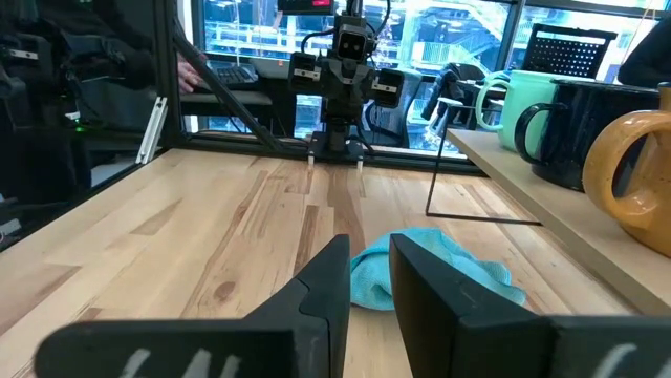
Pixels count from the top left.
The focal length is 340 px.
(1) so is the amber-yellow mug @ <642, 210> left of the tool tip or what
Reply YES or NO.
Solution: NO
(2) Q: in the end effector's frame, how should the end effector translate to align with the black mug @ <592, 103>, in cm?
Solution: 21.3 right, 2.4 up
(3) What advance is still needed to bring the fingertips level with the amber-yellow mug @ <642, 210>, in cm? Leave out the unit.
Solution: 11.0
(4) how far in front of the tool tip is the blue-teal cloth @ <371, 279>, along the approach
Give it in cm. Leave out the unit.
Solution: 18.1
(5) How far forward until the jaws are level with the black mug @ <592, 103>, in cm? Leave out the unit.
Solution: 21.4
(6) Looking at the wrist feed, should the fingers be moved up or down to point at the blue-teal cloth @ <371, 279>?
Solution: down
